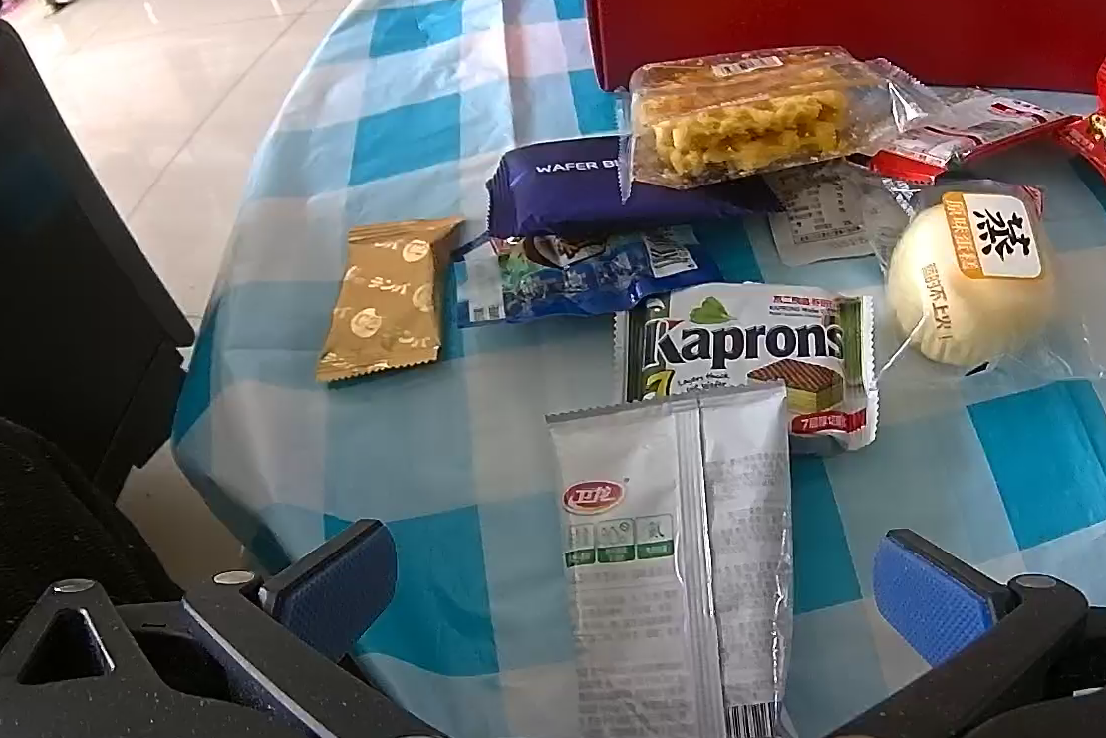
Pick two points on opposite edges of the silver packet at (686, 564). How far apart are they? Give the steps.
Physical span ≈ 6.2 cm
Opposite edges: (564, 564), (790, 564)
Span in the image = 790 - 564 = 226 px
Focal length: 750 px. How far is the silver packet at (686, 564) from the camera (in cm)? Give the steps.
Distance = focal length × physical span / span in the image = 750 × 6.2 / 226 = 20.6 cm
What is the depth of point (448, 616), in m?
0.21
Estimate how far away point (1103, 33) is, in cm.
29.6
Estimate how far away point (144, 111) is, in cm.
84.6
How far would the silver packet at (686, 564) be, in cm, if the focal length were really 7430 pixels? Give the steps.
Distance = focal length × physical span / span in the image = 7430 × 6.2 / 226 = 203.8 cm
